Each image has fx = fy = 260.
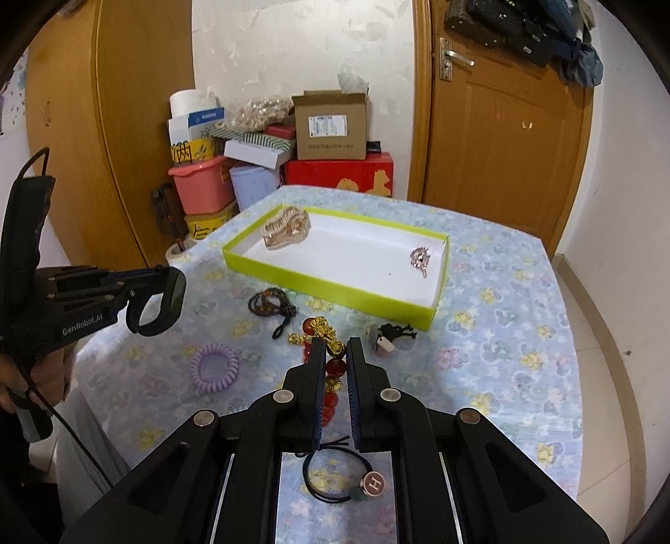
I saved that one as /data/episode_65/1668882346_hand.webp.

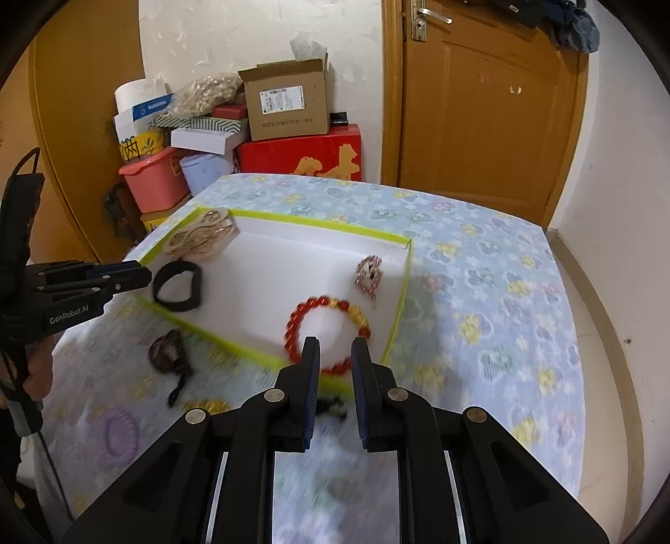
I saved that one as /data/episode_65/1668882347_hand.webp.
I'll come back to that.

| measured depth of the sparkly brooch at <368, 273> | 0.24 m |
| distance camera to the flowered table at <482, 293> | 0.22 m |
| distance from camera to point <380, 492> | 0.12 m |
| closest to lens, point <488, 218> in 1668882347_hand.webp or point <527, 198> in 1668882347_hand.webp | point <488, 218> in 1668882347_hand.webp |
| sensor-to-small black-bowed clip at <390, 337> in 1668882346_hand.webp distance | 0.24 m |
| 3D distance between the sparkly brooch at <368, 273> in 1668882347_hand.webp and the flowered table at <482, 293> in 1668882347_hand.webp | 0.12 m |
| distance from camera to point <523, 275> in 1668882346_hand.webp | 0.31 m |
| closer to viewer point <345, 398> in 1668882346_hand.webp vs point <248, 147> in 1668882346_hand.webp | point <345, 398> in 1668882346_hand.webp |
